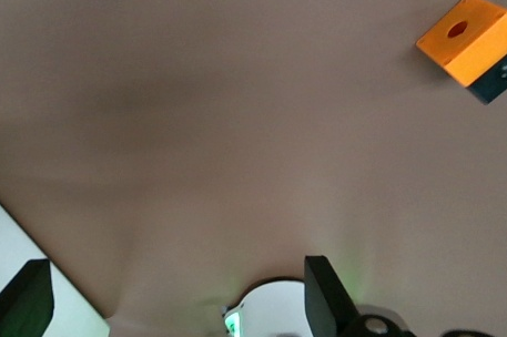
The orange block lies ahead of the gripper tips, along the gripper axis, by 0.246 metres.
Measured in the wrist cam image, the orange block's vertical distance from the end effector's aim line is 0.104 metres up.
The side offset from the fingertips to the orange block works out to 0.268 metres to the right.
